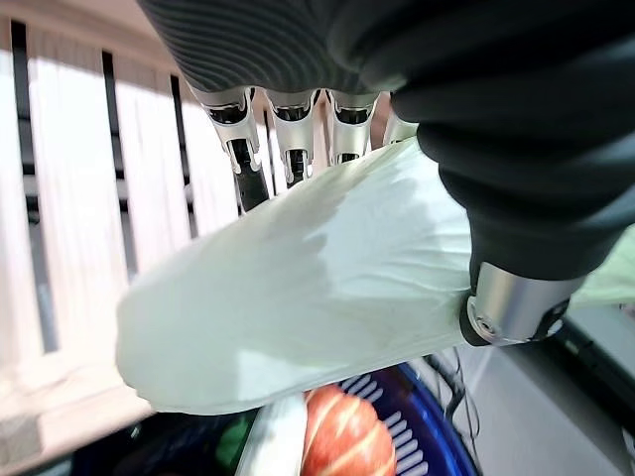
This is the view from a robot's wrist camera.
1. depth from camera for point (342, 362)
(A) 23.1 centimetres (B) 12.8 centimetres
B
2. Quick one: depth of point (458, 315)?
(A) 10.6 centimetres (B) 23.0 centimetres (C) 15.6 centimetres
A
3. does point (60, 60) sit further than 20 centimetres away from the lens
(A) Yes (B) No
A
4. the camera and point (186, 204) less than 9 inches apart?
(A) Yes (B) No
B
